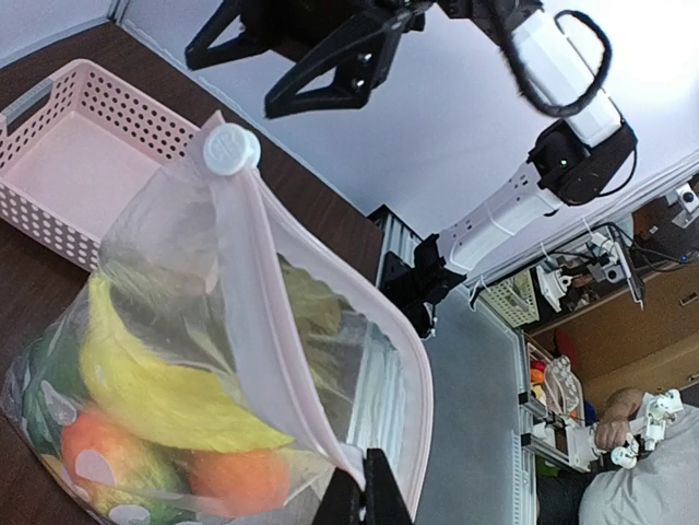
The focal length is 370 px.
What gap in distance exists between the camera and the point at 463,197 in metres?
0.733

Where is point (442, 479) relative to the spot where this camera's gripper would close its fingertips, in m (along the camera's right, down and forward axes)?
(0.135, 0.280, 0.430)

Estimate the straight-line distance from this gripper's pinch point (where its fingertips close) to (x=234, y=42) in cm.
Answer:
24.2

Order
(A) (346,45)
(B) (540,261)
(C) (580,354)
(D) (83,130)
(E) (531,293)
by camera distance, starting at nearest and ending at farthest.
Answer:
(A) (346,45) → (D) (83,130) → (B) (540,261) → (E) (531,293) → (C) (580,354)

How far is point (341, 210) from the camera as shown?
67.0 centimetres

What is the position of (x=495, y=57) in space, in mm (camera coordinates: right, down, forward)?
(232, -367, 523)

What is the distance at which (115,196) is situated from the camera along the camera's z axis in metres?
0.370

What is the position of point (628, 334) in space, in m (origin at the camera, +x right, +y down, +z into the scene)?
(1.811, 0.404, 1.994)

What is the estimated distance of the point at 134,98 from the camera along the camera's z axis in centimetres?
36.3

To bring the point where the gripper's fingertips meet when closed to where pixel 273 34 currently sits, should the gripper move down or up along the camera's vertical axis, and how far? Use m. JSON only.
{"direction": "up", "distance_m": 0.218}

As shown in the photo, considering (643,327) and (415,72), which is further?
(643,327)

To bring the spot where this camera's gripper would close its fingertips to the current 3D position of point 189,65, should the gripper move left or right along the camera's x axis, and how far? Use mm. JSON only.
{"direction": "left", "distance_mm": 100}

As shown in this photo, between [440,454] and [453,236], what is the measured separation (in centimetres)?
35.2

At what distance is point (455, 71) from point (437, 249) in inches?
12.38

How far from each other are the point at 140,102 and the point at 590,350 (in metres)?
2.739

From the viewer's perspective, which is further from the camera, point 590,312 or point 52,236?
point 590,312

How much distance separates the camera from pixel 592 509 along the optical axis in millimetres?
661

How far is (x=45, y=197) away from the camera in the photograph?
301 millimetres

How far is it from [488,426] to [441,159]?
54.5cm

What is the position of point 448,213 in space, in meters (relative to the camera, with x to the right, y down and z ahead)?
(0.192, -0.129, 0.766)

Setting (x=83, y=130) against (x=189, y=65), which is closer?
(x=189, y=65)

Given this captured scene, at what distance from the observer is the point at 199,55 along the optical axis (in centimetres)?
17.4

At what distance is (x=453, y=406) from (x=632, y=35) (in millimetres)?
740

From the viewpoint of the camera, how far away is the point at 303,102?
188 mm

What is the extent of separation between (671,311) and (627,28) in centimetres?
217.6

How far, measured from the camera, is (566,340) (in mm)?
2415

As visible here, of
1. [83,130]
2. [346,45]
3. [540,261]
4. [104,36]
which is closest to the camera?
[346,45]
